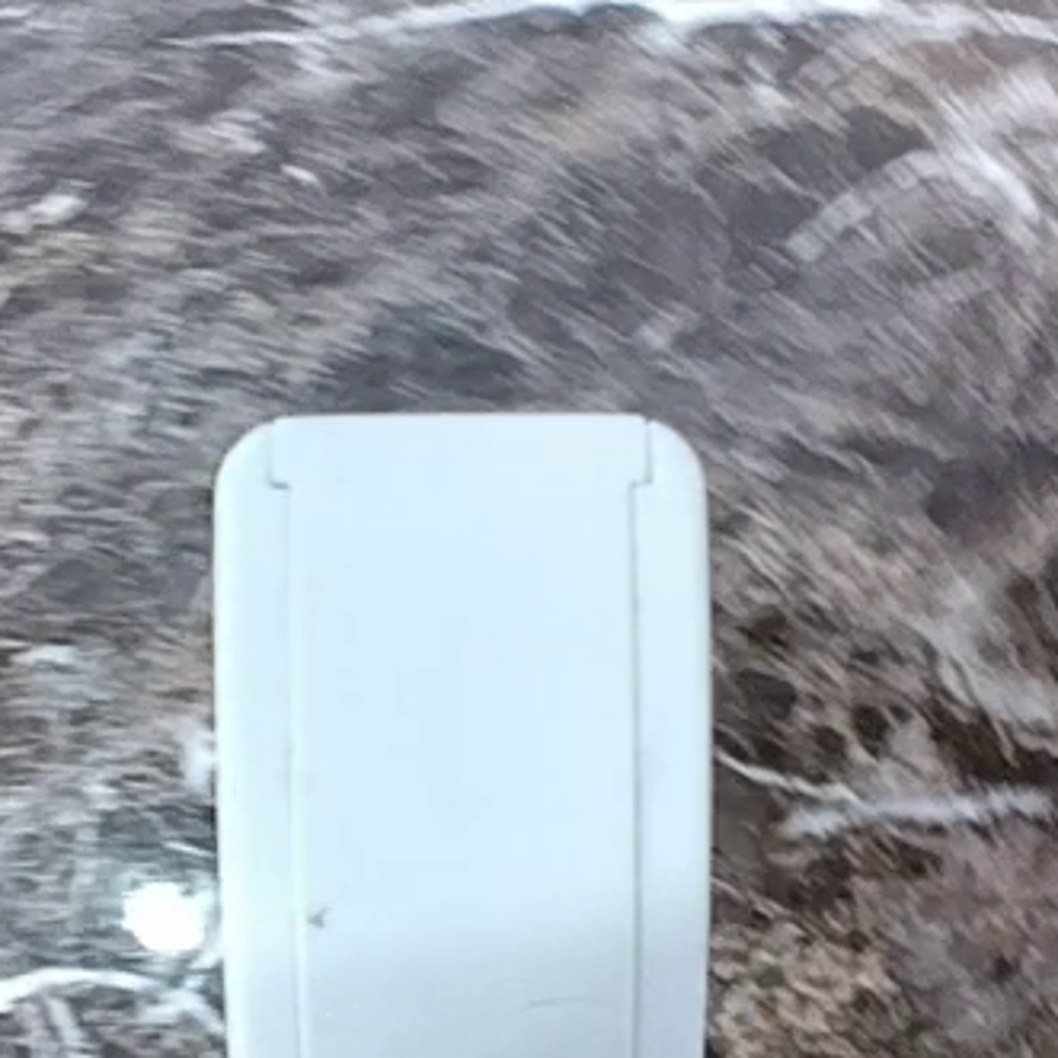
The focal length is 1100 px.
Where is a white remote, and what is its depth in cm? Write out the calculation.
Location: (461, 602)
Endpoints: (225, 925), (704, 925)
Apparent size = 704 - 225 = 479 px
True size ≈ 3.4 cm
Depth = focal length × true size / apparent size = 1100 × 3.4 / 479 = 7.8 cm
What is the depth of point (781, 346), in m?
0.20
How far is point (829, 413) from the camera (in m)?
0.20
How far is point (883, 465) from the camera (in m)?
0.19
